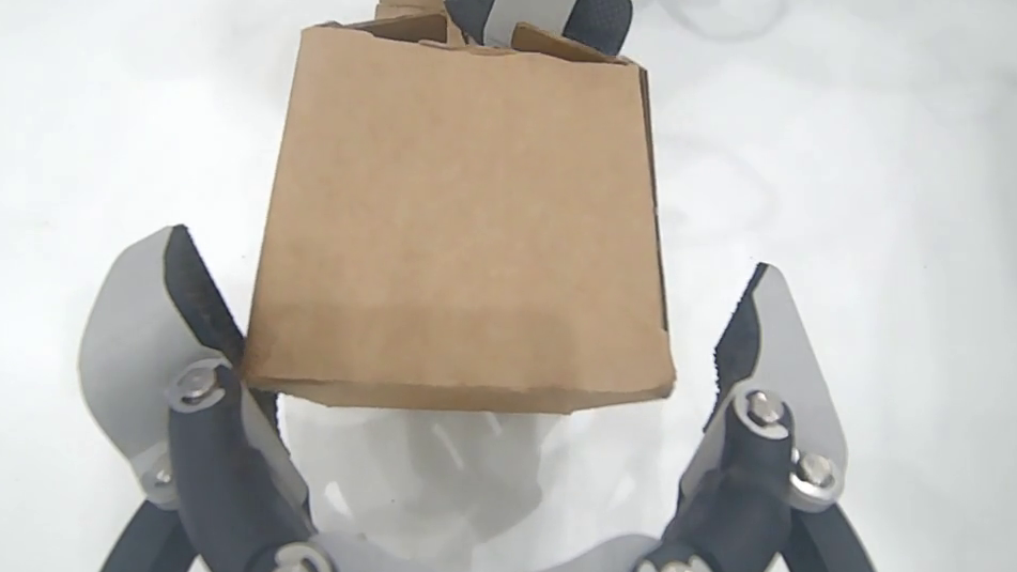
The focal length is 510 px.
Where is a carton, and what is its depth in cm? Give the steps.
Location: (458, 228)
Edge pixels: (275, 177), (654, 193)
Size in the image = sqrt((654 - 275)^2 + (193 - 177)^2) = 379 px
Physical size ≈ 7.7 cm
Depth = focal length * physical size / size in the image = 510 * 7.7 / 379 = 10.4 cm
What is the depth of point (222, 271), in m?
0.175
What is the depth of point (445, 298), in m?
0.093
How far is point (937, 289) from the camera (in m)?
0.210
